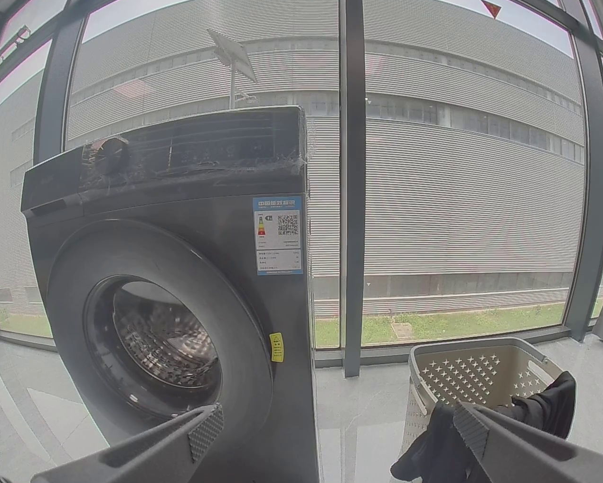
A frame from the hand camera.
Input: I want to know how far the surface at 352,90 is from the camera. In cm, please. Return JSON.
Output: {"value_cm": 78.3}
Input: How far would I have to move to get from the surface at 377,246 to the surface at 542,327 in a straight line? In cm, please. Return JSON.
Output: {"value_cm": 123.5}
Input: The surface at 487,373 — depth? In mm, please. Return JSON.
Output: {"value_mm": 525}
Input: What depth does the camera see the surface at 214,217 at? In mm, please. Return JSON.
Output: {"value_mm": 342}
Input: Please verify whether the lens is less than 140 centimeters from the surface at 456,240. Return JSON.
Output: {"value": true}
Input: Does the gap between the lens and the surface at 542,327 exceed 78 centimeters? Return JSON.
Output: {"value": true}
